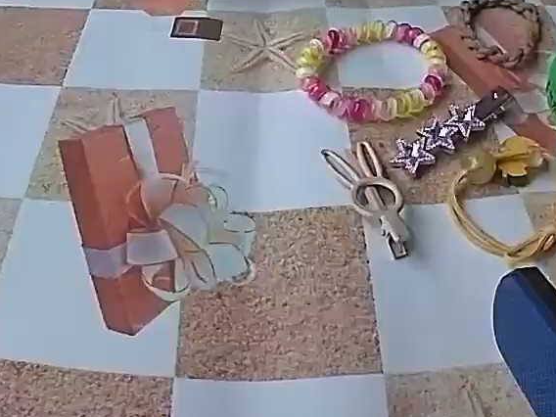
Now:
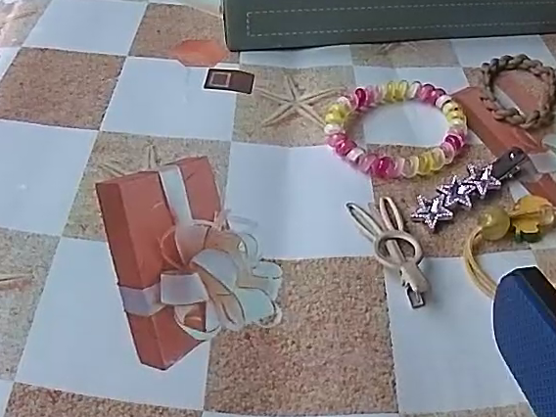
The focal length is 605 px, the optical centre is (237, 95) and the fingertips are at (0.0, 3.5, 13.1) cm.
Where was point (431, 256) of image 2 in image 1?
[413, 203]
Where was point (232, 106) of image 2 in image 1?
[200, 54]
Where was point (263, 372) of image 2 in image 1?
[237, 333]
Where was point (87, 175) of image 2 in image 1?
[50, 133]
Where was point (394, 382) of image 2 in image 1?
[378, 339]
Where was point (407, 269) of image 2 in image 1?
[388, 218]
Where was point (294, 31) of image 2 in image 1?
out of view
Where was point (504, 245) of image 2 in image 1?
[491, 189]
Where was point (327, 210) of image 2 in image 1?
[301, 158]
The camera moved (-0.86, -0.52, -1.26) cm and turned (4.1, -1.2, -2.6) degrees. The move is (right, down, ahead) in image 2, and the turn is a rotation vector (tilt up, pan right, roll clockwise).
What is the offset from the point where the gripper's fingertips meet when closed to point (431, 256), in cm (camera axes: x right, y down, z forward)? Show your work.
Same point in image 1: (413, 203)
Lens distortion: too large to triangulate
Depth by eye ≈ 22.2 cm
Right of the camera ≈ 7.6 cm
Down from the camera ≈ 6.3 cm
Offset = (right, down, depth) - fingertips = (7.6, 6.3, 22.2) - (0.0, 3.5, 13.1) = (7.6, 2.8, 9.1) cm
If I closed now, would that point be between the fingertips? no
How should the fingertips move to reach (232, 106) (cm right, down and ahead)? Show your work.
Same point in image 1: (200, 54)
Lens distortion: small
Corrected for the turn = (200, 54) rotated by (-4.1, 1.2, 2.6) degrees = (214, 96)
Parallax in x = 214 - 232 = -18 px
Pixels from centre = 214 - 237 = -23 px
Depth = (focal length × move right - pixels from centre × move ahead) / parallax = (605 × (-0.86) - (-23) × (-1.26)) / (-18) = (-520.3 - 28.98) / (-18) = -549.28 / (-18) = 30.5 cm
Right of the camera = (x - centre x) × depth / focal length = (232 - 237) × 30.5 / 605 = -0.3 cm
Down from the camera = (y - centre y) × depth / focal length = (106 - 95) × 30.5 / 605 = 0.6 cm
Offset = (right, down, depth) - fingertips = (-0.3, 0.6, 30.5) - (0.0, 3.5, 13.1) = (-0.3, -2.9, 17.4) cm
If I closed now, would that point be between the fingertips? no
